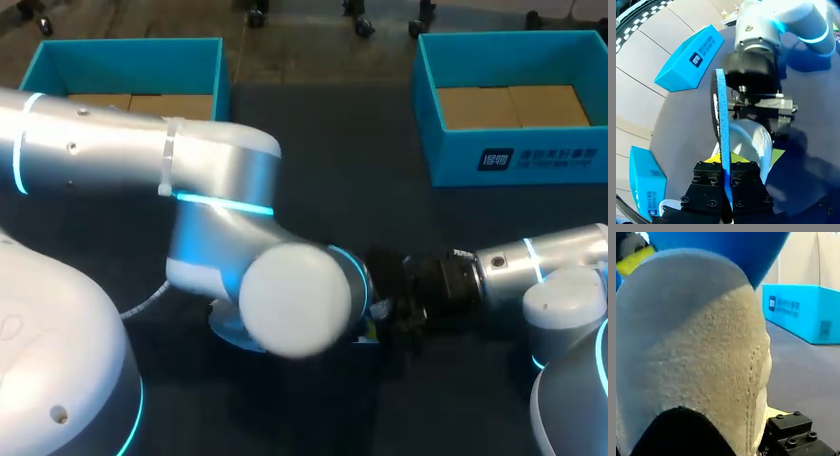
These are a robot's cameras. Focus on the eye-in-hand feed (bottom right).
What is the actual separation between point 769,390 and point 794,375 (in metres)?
0.063

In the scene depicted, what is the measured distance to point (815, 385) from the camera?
0.679ft

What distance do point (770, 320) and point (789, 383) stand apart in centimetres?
43.9

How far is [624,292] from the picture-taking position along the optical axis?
5.4cm

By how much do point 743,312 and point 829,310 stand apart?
0.399 metres

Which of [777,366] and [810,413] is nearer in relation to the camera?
[810,413]

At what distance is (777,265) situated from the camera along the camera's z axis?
167.5 centimetres

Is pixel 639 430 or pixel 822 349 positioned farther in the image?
pixel 822 349

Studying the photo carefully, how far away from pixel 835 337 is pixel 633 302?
1.559 ft

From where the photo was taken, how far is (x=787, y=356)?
1.000 ft

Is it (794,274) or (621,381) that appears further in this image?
(794,274)

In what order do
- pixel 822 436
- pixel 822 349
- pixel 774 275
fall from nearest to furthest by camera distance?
1. pixel 822 436
2. pixel 822 349
3. pixel 774 275

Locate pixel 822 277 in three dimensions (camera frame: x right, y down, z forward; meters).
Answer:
(1.361, -0.875, 1.942)

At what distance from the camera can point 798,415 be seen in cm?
8.7

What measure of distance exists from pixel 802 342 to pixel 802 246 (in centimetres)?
194.2

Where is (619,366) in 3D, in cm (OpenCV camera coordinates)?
(-4.0, 0.9, 5.3)

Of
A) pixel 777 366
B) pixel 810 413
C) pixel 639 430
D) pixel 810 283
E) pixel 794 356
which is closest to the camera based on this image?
pixel 639 430

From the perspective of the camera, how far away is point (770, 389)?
19.8 cm

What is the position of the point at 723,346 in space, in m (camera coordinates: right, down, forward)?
(-0.002, 0.001, 0.059)

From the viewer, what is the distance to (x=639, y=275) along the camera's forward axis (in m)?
0.053

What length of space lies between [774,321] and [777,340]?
0.212m

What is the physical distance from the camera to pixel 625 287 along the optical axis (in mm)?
55

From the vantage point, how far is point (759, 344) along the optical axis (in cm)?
6.8
